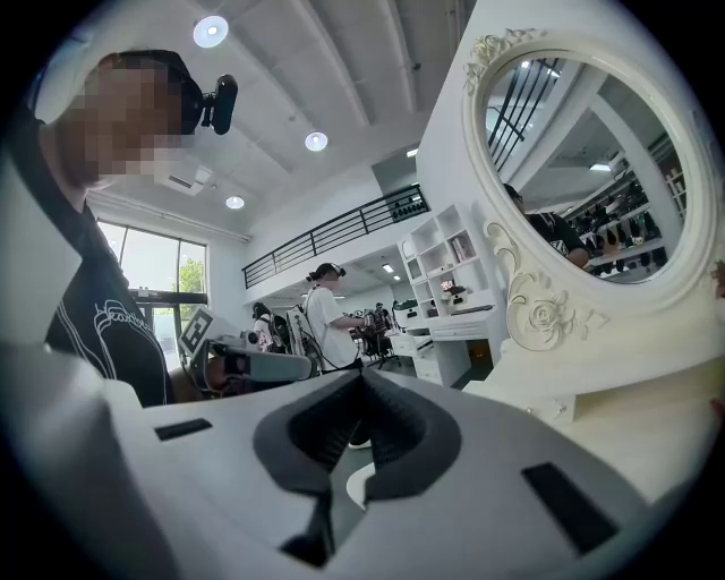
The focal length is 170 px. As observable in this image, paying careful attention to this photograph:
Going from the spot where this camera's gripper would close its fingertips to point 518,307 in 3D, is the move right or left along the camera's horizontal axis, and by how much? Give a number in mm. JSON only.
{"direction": "right", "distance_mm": 354}

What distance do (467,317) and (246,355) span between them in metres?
1.759

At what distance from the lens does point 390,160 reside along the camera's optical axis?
399.5 centimetres

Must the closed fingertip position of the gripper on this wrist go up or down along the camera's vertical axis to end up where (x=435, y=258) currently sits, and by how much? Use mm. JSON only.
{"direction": "up", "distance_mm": 405}

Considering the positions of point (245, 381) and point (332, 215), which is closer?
point (245, 381)

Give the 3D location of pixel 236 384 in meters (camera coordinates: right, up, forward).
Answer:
(-0.151, -0.118, 0.161)

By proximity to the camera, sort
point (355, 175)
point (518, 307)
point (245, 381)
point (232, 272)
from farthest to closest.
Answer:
1. point (232, 272)
2. point (355, 175)
3. point (518, 307)
4. point (245, 381)

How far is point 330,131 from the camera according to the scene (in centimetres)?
348.3

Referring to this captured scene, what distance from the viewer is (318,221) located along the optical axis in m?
4.375

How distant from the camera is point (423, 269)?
2.052 metres

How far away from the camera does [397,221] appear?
3707 mm

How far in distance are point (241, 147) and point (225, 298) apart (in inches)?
166.85

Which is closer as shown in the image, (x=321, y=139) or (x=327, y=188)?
(x=321, y=139)

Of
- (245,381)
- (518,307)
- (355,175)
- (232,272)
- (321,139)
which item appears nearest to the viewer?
(245,381)

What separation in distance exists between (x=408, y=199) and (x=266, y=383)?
14.158 feet

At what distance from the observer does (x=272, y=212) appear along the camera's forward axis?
16.299 ft

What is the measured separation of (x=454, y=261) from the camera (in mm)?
1707

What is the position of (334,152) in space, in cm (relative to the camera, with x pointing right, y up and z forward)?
(-76.9, 382.9, 409.4)

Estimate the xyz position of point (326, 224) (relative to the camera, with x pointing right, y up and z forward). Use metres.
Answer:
(-0.918, 1.626, 4.286)

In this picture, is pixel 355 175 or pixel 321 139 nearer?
pixel 321 139

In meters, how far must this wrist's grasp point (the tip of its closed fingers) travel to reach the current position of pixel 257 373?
0.120

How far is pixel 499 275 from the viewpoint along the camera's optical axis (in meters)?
1.492

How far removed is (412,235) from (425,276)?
1.841ft

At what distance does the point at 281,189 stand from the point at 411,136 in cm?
412.7

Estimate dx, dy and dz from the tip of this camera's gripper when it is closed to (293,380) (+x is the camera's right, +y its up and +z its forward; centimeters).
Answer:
(-6.7, -4.8, 5.8)

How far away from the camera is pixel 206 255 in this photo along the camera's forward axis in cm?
408.2

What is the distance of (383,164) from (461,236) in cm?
370.2
